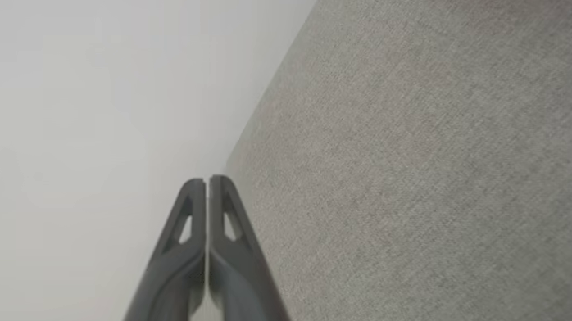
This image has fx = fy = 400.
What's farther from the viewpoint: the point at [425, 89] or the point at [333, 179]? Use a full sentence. Of the pair the point at [425, 89] and the point at [333, 179], the one farther out is the point at [333, 179].
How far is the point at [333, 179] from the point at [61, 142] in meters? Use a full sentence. The 3D distance between the point at [333, 179] and the point at [61, 142] comes to 0.514 meters.
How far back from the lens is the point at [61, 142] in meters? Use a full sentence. The point at [61, 142] is at a depth of 0.606 meters.
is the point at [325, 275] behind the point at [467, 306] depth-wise Yes.
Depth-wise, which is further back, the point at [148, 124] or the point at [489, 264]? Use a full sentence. As for the point at [148, 124] and the point at [489, 264], the farther away is the point at [148, 124].
